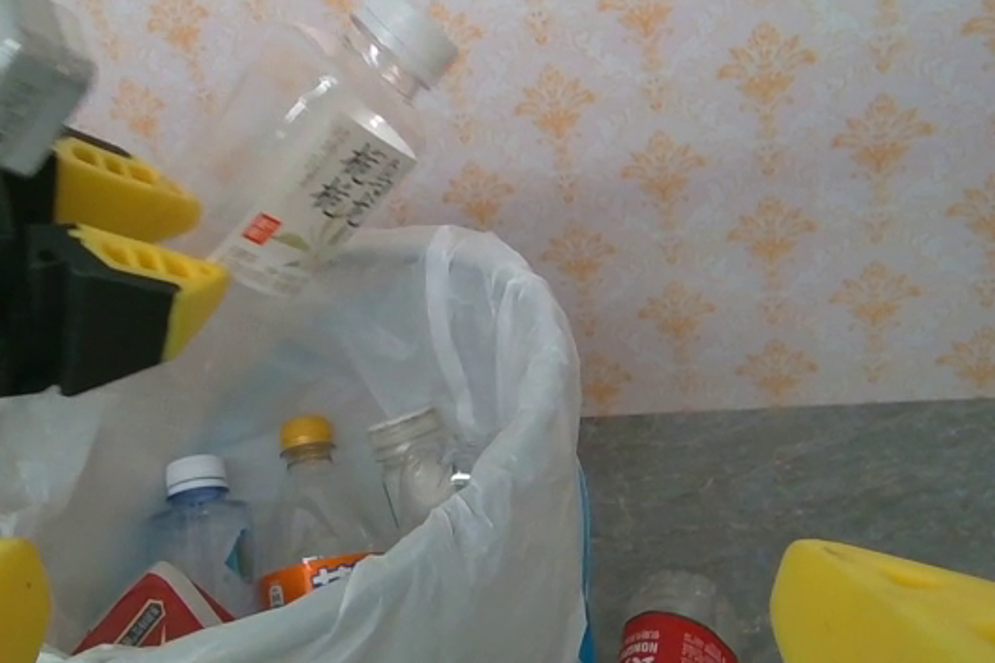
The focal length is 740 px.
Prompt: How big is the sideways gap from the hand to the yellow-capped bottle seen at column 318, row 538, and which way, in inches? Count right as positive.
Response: -1.9

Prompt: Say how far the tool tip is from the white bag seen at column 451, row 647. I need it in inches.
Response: 4.9

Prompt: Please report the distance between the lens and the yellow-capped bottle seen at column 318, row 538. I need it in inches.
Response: 15.4

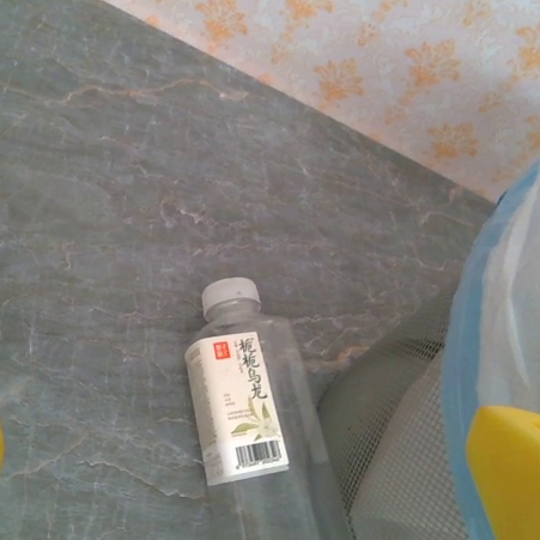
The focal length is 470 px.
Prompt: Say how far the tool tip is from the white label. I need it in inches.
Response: 7.4

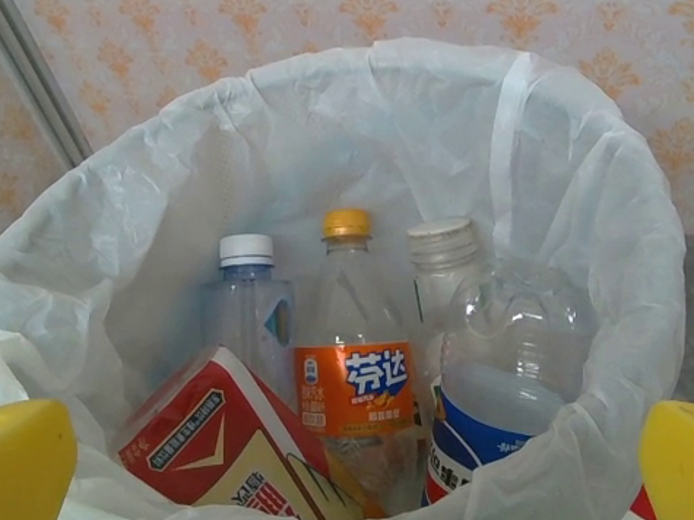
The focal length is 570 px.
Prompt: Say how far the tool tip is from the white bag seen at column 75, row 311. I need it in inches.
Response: 6.6

